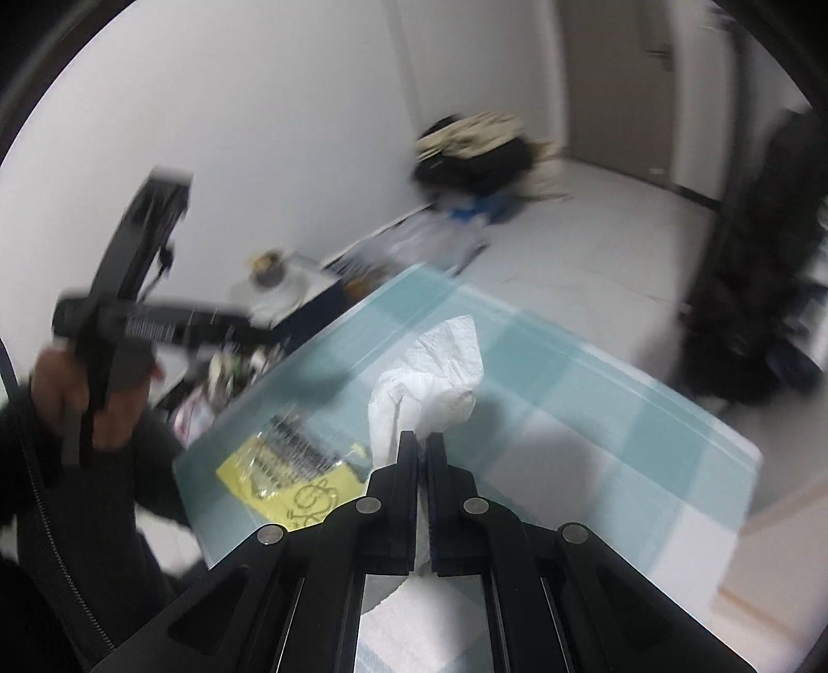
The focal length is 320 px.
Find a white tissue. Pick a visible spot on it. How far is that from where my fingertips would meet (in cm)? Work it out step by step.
Where the fingertips would meet: pixel (423, 445), depth ~ 12.9 cm
White tissue: pixel (427, 391), depth ~ 13.3 cm
Forward = object depth - fingertip depth = 13.3 - 12.9 = 0.4 cm
Right of the fingertips ~ 0.1 cm
Down from the fingertips ~ -2.2 cm
Straight-line distance = sqrt(forward**2 + right**2 + down**2) = sqrt(0.4**2 + 0.1**2 + (-2.2)**2) = 2.2 cm
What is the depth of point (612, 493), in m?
0.177
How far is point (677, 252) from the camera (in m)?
1.000
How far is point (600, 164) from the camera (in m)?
1.753
